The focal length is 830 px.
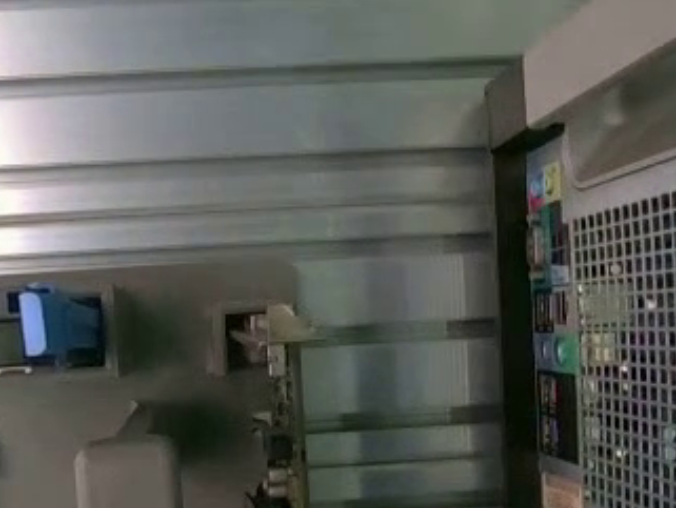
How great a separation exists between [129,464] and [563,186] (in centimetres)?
21.4

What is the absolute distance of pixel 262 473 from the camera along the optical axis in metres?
0.366

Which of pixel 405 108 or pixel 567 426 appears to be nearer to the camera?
pixel 567 426

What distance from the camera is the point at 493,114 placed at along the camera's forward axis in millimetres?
382

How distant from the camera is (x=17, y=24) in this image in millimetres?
373

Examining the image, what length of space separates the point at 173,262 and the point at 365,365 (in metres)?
0.099

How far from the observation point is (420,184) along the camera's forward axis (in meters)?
0.395

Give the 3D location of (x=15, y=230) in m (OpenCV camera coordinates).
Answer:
(-0.145, -0.011, 0.364)

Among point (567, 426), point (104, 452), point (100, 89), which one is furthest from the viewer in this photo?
point (100, 89)

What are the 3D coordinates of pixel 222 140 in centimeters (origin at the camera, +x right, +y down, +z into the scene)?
(-5.3, -5.1, 38.2)

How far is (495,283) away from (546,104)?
0.089 metres

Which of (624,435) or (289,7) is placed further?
(289,7)

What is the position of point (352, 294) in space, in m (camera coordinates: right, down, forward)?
(0.006, 0.019, 0.385)

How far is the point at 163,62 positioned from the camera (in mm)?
381

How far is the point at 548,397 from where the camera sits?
36.6cm

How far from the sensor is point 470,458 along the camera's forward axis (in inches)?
15.22

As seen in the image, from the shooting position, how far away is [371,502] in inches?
14.87

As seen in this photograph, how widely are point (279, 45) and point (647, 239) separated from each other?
0.606 feet

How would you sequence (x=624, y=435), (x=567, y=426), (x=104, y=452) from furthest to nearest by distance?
(x=567, y=426)
(x=624, y=435)
(x=104, y=452)

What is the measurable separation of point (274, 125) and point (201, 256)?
0.068 metres

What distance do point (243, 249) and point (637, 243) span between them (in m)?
0.164

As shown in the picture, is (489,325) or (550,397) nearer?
(550,397)

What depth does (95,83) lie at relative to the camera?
1.236 feet
